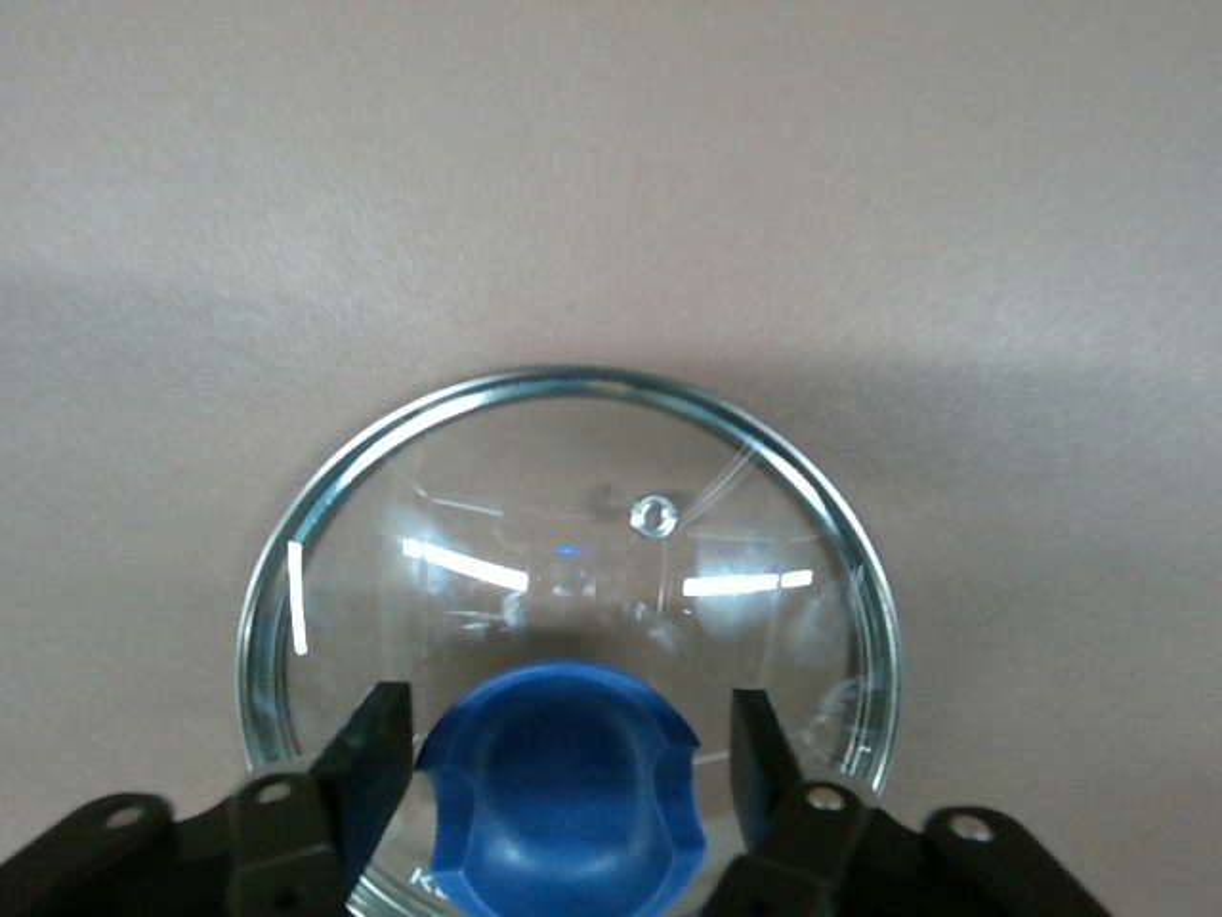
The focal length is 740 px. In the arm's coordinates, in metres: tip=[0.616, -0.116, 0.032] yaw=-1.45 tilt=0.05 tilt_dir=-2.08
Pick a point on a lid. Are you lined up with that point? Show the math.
Lid: at (608, 516)
Where the gripper would land: (570, 746)
Gap right in the image ≈ 0.010 m
Gap up in the image ≈ 0.045 m
Image right, in the arm's axes = (cos(yaw), sin(yaw)) = (cos(-1.45), sin(-1.45)) = (0.121, -0.993)
Image up, in the arm's axes = (-sin(yaw), cos(yaw)) = (0.993, 0.121)
Move = gap right * image right + gap up * image up = 0.010 * (0.121, -0.993) + 0.045 * (0.993, 0.121) = (0.046, -0.004) m
Target = tip + move = (0.616, -0.116) + (0.046, -0.004) = (0.662, -0.120) m
Length of the move = sqrt(0.046^2 + (-0.004)^2) = 0.046 m
Lined up (within 0.02 m)? 0.046 >= 0.02, so no
